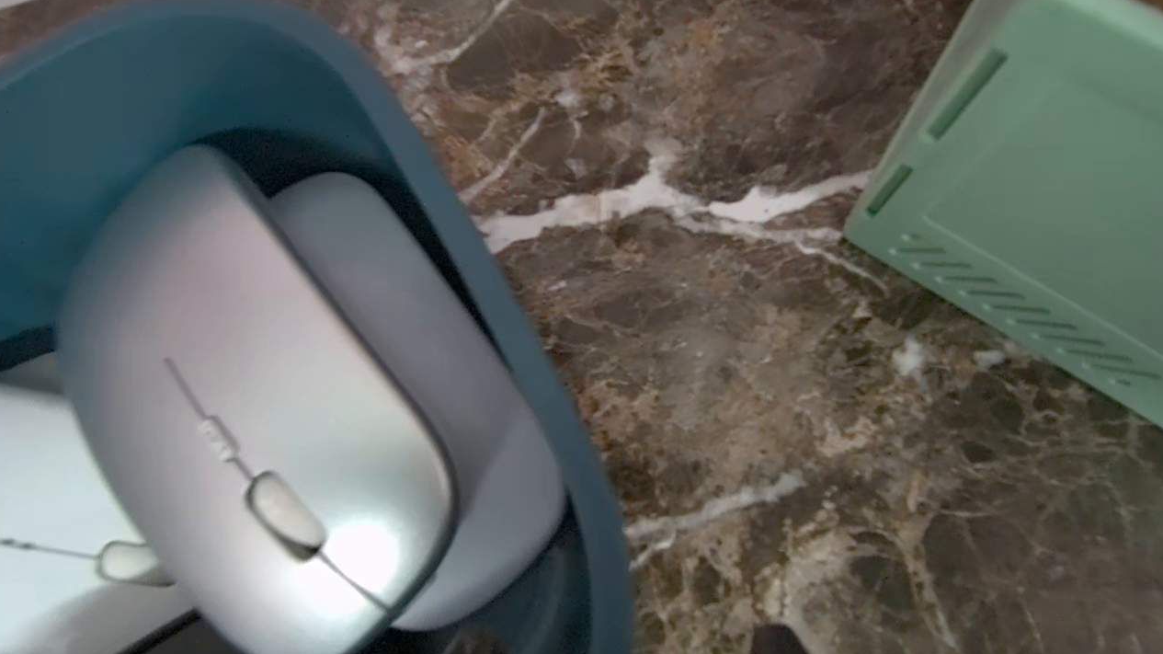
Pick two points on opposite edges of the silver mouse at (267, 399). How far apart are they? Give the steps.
Real size: about 5.3 cm
Edges: (122, 505), (356, 335)
Size in pixels = sqrt((356 - 122)^2 + (505 - 335)^2) = 289 px
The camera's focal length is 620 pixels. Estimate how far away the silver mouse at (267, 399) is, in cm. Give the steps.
Distance = focal length * real size / size in pixels = 620 * 5.3 / 289 = 11.4 cm
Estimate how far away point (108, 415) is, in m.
0.118
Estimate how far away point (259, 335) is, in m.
0.115
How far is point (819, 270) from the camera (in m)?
0.168
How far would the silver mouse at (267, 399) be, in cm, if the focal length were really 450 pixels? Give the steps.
Distance = focal length * real size / size in pixels = 450 * 5.3 / 289 = 8.3 cm
